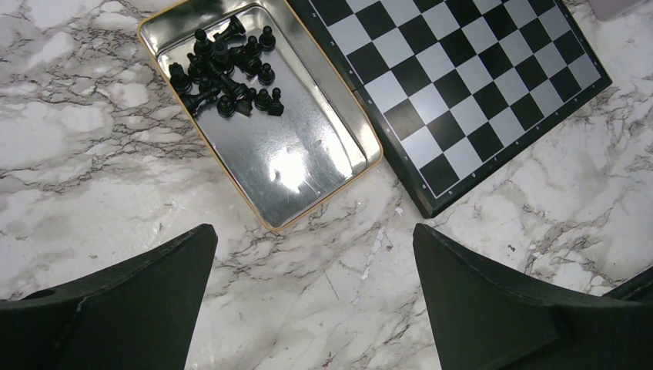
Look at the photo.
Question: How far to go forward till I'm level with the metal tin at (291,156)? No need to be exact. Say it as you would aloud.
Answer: fourteen centimetres

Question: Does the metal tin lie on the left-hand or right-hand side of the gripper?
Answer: left

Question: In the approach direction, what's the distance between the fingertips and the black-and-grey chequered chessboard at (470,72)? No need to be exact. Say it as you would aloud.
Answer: twenty-three centimetres

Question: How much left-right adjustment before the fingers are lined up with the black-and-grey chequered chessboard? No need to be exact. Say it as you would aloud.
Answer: right fifteen centimetres

